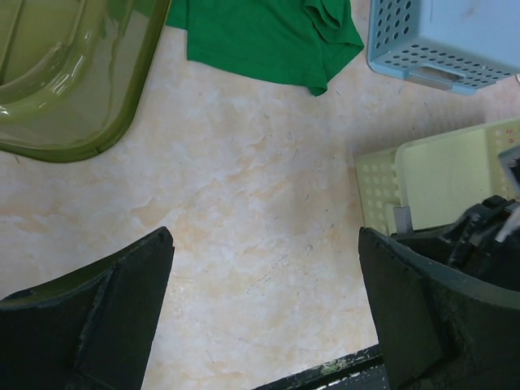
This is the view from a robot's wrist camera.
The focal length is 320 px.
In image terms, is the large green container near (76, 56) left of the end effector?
Yes.
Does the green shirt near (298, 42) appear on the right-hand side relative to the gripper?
Yes.
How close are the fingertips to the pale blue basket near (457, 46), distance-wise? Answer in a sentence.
Distance is 14.7 in.
